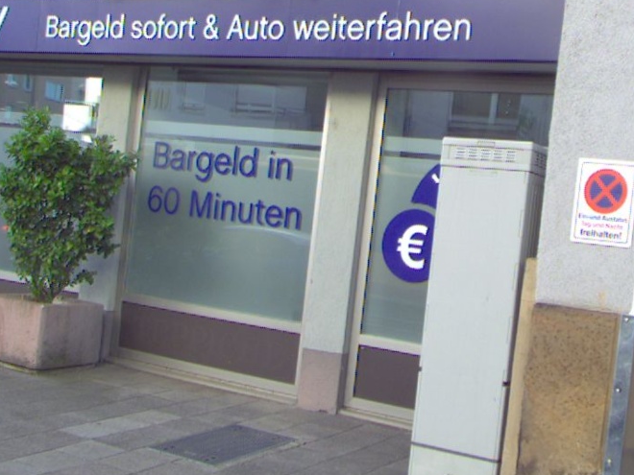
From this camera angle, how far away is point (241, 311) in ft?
24.7

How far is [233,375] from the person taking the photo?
7.39 metres

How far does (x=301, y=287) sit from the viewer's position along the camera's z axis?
712 cm

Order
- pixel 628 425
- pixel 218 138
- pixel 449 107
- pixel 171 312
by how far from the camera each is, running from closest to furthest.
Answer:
pixel 628 425
pixel 171 312
pixel 449 107
pixel 218 138

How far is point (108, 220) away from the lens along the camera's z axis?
24.2 ft

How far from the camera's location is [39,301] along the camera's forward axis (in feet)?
25.8

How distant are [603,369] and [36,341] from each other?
4.41 metres

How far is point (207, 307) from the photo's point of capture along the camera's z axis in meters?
7.60

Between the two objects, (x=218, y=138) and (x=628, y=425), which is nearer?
(x=628, y=425)

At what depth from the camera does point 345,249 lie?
6.91 meters

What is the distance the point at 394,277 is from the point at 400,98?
131 centimetres

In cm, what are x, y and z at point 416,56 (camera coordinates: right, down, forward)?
(65, -113, 615)

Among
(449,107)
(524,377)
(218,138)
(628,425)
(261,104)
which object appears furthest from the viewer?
(261,104)

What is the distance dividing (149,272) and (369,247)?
88.0 inches

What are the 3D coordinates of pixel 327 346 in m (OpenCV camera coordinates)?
(0.08, 0.77, 6.90)

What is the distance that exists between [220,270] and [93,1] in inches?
113

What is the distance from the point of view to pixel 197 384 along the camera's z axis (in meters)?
7.50

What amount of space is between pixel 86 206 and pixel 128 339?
1136 millimetres

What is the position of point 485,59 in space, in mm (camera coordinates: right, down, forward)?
(1054, -1073, 5909)

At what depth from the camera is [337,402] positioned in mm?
6893

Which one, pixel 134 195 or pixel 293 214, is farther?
pixel 134 195

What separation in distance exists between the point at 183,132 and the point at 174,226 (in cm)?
81

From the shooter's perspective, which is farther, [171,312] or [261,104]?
[261,104]
